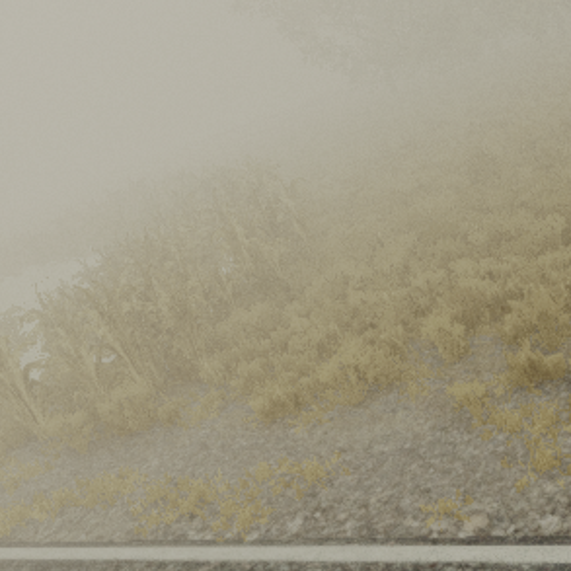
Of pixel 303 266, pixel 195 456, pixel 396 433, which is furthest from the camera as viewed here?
pixel 303 266

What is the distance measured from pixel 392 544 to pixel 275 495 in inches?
70.4

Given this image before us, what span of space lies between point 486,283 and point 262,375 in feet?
10.9

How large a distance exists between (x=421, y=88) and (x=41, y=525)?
33.2m

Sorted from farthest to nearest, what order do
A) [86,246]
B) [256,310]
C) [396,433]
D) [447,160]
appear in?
[86,246]
[447,160]
[256,310]
[396,433]

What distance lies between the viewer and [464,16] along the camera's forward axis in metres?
31.4

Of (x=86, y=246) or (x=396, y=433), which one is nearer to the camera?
(x=396, y=433)

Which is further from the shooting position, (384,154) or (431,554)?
(384,154)

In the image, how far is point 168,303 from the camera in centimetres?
1021

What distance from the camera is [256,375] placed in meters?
8.76

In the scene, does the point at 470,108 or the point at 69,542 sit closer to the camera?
the point at 69,542

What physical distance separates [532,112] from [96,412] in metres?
14.4

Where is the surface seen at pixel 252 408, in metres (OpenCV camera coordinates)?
(-0.34, 1.49, 7.64)

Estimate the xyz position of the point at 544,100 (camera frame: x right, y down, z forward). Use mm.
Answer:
(7790, -5556, 17784)

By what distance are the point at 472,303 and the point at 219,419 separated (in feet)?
11.8

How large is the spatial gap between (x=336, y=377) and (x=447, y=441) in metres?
1.73

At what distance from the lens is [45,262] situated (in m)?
30.7

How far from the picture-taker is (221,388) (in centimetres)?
928

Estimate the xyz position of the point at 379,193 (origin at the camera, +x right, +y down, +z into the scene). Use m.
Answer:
(2.38, -2.24, 15.33)

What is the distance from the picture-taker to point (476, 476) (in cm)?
516

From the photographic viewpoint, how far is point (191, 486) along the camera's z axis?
6.78 meters
